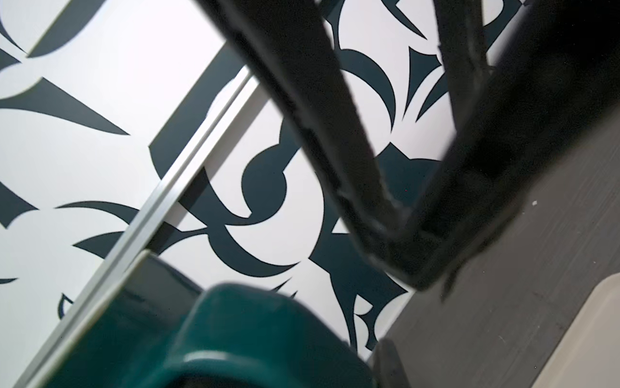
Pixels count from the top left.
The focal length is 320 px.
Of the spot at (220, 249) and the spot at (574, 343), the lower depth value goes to the spot at (574, 343).
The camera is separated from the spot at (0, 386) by 54.3 centimeters.
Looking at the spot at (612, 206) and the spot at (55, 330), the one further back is the spot at (55, 330).
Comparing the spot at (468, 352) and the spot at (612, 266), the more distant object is the spot at (468, 352).
